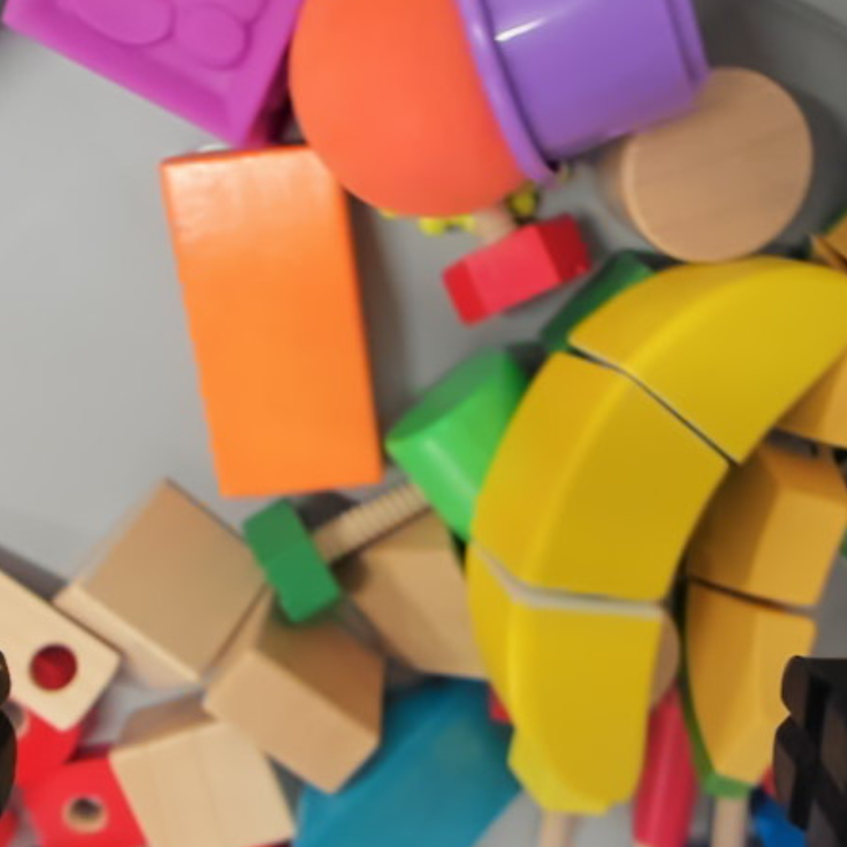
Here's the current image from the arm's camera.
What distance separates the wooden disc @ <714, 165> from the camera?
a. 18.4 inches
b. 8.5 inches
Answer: b
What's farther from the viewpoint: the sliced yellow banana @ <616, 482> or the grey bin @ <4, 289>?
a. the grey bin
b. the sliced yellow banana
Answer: a
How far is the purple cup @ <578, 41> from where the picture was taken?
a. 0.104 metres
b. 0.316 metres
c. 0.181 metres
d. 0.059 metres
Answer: c
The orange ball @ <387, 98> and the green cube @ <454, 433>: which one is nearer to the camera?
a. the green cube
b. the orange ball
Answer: b
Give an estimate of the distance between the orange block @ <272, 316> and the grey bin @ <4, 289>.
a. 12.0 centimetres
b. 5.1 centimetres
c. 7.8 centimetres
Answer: c
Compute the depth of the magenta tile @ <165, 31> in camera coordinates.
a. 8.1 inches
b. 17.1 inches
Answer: a
